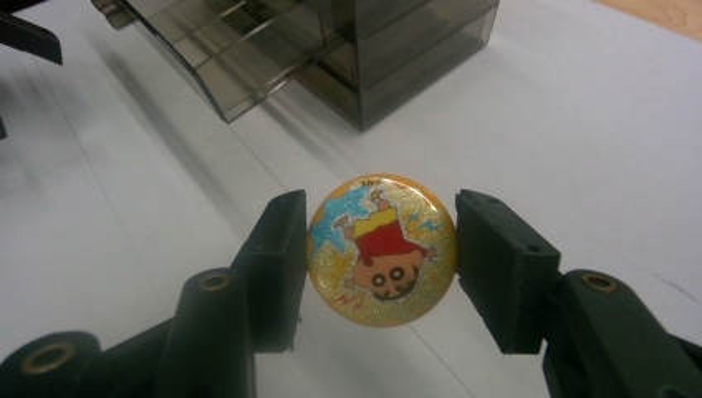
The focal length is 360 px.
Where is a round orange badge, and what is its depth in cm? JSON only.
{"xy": [381, 234], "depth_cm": 8.5}
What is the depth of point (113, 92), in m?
0.290
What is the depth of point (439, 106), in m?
0.250
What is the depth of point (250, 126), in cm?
25.6
